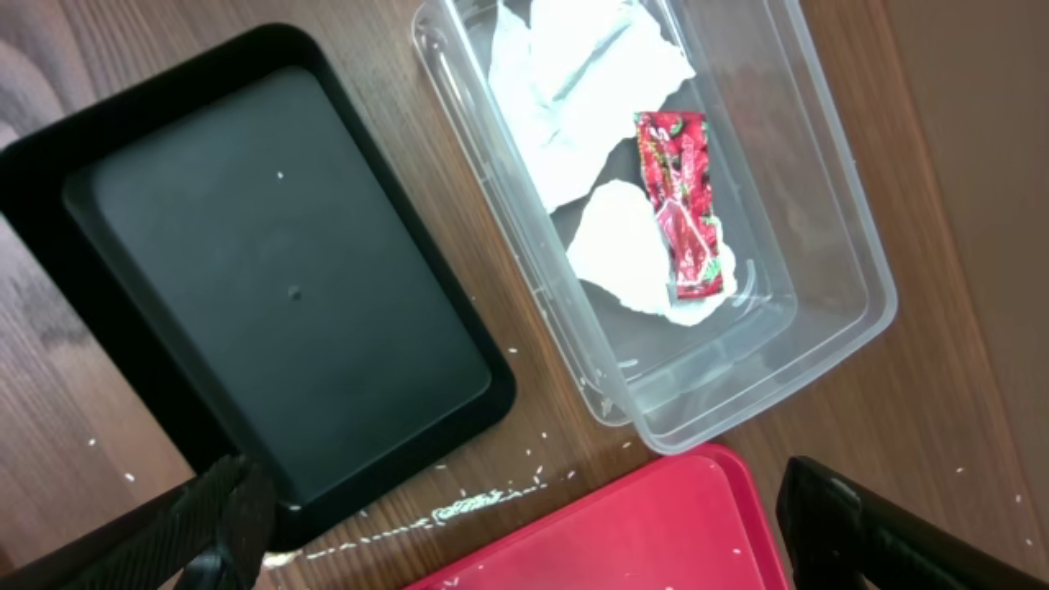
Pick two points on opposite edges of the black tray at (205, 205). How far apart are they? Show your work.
Physical size ≈ 28.3 cm
Edges: (134, 88), (385, 490)
Size in the image = √((385 − 134)² + (490 − 88)²) = 474 px
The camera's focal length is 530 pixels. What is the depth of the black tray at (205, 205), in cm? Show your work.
Depth = focal length × physical size ÷ size in the image = 530 × 28.3 ÷ 474 = 31.6 cm
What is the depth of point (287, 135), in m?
0.336
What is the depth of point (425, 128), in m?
0.356
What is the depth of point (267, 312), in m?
0.341
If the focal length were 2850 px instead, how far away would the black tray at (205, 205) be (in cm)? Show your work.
Depth = focal length × physical size ÷ size in the image = 2850 × 28.3 ÷ 474 = 170.2 cm
